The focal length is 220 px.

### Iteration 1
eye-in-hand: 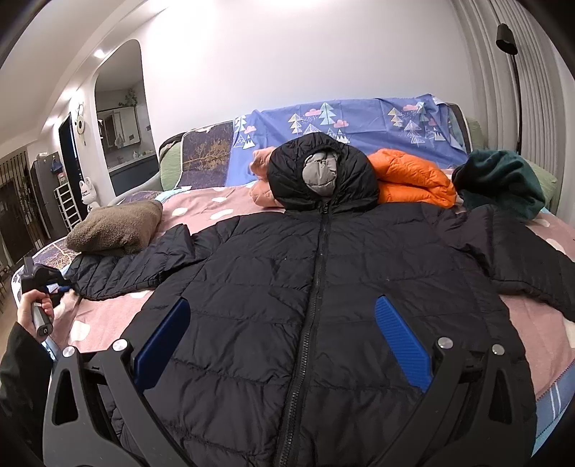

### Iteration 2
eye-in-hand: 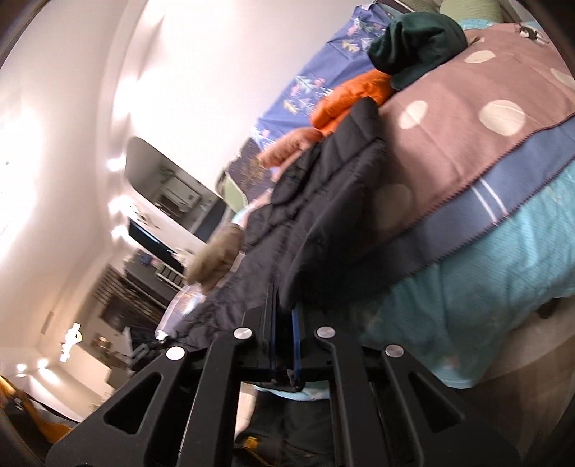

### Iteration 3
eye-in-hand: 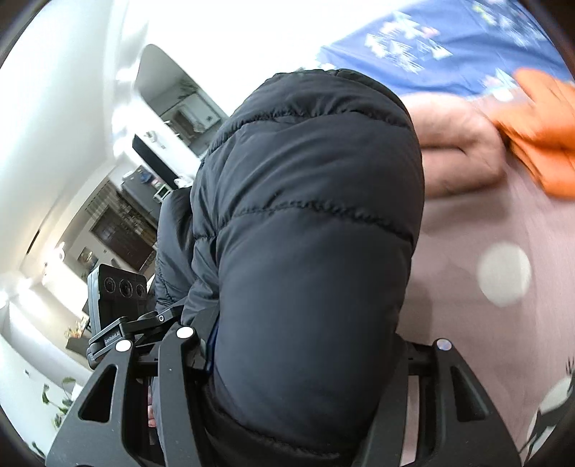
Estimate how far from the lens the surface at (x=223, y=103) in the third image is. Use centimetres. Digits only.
163.4

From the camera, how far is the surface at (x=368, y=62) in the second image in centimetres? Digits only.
89.0

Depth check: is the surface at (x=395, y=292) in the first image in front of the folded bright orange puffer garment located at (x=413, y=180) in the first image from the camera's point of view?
yes

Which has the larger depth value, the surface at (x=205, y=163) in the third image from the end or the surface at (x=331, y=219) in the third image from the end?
surface at (x=205, y=163) in the third image from the end

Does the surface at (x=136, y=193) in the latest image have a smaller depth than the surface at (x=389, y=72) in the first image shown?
no

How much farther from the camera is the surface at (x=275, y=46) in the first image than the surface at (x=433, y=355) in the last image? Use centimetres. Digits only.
102.2

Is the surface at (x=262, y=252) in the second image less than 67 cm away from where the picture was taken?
yes

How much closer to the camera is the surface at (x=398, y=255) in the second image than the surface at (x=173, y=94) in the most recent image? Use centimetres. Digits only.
259.8

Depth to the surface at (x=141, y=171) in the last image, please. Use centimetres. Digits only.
351.4

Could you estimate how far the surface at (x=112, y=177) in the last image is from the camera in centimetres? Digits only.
342.5

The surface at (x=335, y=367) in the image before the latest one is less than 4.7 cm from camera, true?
no

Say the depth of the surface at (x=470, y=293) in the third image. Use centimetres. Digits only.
14.8

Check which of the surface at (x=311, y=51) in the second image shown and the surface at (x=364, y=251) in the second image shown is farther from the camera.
surface at (x=311, y=51) in the second image shown

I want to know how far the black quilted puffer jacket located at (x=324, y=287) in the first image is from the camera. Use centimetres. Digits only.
24.3

